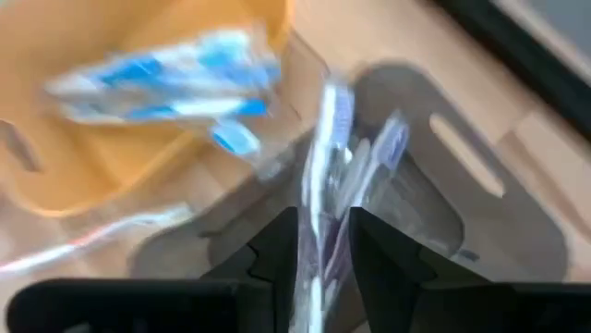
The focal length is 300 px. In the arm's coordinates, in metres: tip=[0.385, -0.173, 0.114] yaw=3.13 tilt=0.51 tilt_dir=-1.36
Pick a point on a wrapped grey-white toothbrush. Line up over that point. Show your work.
Wrapped grey-white toothbrush: at (323, 158)
Where the gripper would land: (327, 215)
Error right in the picture ≈ -0.002 m
Error up in the picture ≈ 0.031 m
Picture right, in the arm's axes = (cos(yaw), sin(yaw)) = (cos(3.13), sin(3.13)) = (-1.000, 0.012)
Picture up, in the arm's axes = (-sin(yaw), cos(yaw)) = (-0.012, -1.000)
Move = error right × picture right + error up × picture up = -0.002 × (-1.000, 0.012) + 0.031 × (-0.012, -1.000) = (0.002, -0.031) m
New position = tip + move = (0.385, -0.173) + (0.002, -0.031) = (0.387, -0.204) m
Length of the move = √(0.002² + (-0.031)²) = 0.031 m
Lined up before the move (within 0.02 m)? 0.031 ≥ 0.02, so no
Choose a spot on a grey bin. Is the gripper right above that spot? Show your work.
Grey bin: at (481, 185)
Where the gripper would land: (327, 215)
Error right in the picture ≈ 0.112 m
Error up in the picture ≈ 0.021 m
Picture right, in the arm's axes = (cos(yaw), sin(yaw)) = (cos(3.13), sin(3.13)) = (-1.000, 0.012)
Picture up, in the arm's axes = (-sin(yaw), cos(yaw)) = (-0.012, -1.000)
Move = error right × picture right + error up × picture up = 0.112 × (-1.000, 0.012) + 0.021 × (-0.012, -1.000) = (-0.112, -0.020) m
New position = tip + move = (0.385, -0.173) + (-0.112, -0.020) = (0.273, -0.193) m
Length of the move = √((-0.112)² + (-0.020)²) = 0.114 m
Lined up (within 0.02 m)? 0.114 ≥ 0.02, so no
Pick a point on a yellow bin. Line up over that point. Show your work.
Yellow bin: at (102, 158)
Where the gripper would land: (327, 215)
Error right in the picture ≈ -0.189 m
Error up in the picture ≈ 0.043 m
Picture right, in the arm's axes = (cos(yaw), sin(yaw)) = (cos(3.13), sin(3.13)) = (-1.000, 0.012)
Picture up, in the arm's axes = (-sin(yaw), cos(yaw)) = (-0.012, -1.000)
Move = error right × picture right + error up × picture up = -0.189 × (-1.000, 0.012) + 0.043 × (-0.012, -1.000) = (0.188, -0.045) m
New position = tip + move = (0.385, -0.173) + (0.188, -0.045) = (0.573, -0.218) m
Length of the move = √(0.188² + (-0.045)²) = 0.193 m
Lined up before the move (within 0.02 m)? 0.193 ≥ 0.02, so no
